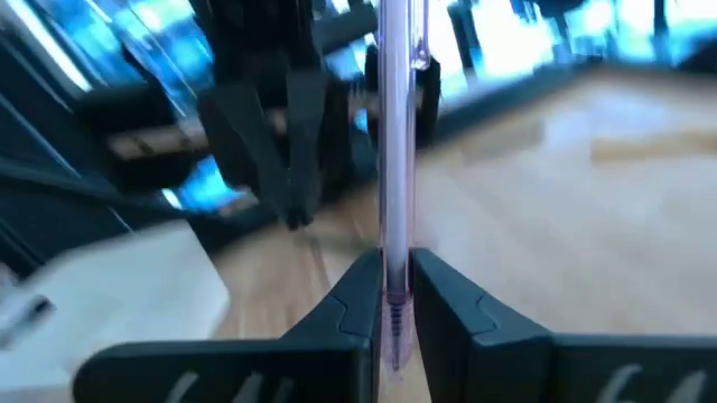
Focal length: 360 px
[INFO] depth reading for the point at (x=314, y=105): 17.9 cm.
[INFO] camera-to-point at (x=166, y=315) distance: 27.8 cm.
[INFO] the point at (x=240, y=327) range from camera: 31.6 cm.
